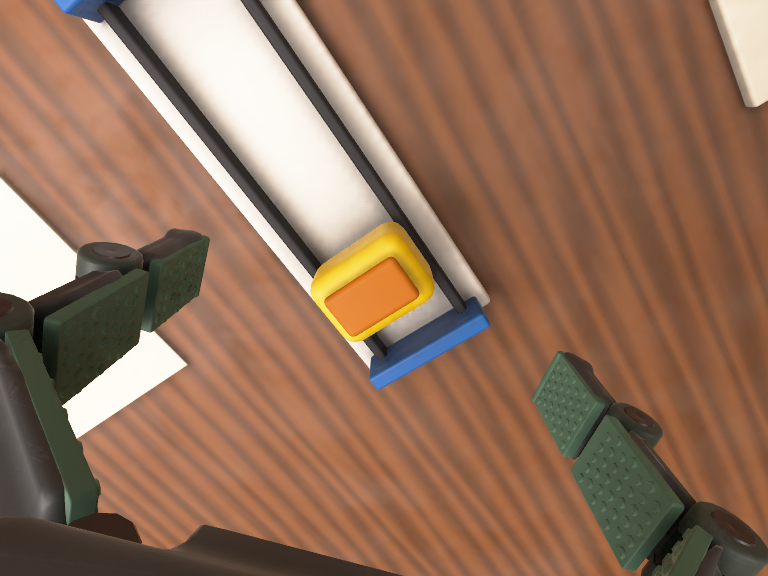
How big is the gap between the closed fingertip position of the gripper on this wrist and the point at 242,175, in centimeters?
10.8

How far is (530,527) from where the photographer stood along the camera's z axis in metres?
0.336

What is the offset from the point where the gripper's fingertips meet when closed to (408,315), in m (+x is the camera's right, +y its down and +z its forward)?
(0.016, 0.003, 0.087)

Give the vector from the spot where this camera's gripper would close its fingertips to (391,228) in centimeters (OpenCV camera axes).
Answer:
(0.5, -4.2, 3.7)

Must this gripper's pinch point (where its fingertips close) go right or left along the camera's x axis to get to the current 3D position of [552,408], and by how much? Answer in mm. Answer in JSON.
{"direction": "right", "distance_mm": 64}

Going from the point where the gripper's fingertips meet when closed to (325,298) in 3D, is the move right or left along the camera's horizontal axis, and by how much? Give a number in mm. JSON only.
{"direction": "left", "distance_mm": 26}

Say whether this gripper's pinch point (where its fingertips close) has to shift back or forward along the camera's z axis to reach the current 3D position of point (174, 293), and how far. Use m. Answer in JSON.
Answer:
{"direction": "back", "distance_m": 0.027}

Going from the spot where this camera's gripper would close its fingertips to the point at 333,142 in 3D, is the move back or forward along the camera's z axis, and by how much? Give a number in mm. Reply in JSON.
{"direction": "forward", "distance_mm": 50}

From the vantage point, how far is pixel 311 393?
0.955ft

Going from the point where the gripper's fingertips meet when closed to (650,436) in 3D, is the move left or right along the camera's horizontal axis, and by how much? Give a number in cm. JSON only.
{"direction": "right", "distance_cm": 8.1}

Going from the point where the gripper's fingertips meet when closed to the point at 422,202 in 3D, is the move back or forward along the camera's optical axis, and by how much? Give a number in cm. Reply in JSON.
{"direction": "forward", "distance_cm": 6.2}

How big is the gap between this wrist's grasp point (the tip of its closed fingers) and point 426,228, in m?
0.084

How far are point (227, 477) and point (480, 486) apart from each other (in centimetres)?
18.6

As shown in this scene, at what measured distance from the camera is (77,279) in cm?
10.8

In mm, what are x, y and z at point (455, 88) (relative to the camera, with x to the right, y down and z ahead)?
(36, -100, 219)

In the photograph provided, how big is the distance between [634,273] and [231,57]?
9.67 inches

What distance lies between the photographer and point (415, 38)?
0.691 ft

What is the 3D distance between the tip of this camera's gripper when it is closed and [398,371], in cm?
8.0

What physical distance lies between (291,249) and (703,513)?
192 mm

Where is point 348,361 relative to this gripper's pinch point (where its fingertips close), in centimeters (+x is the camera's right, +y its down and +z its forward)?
(-2.2, 3.4, 11.1)
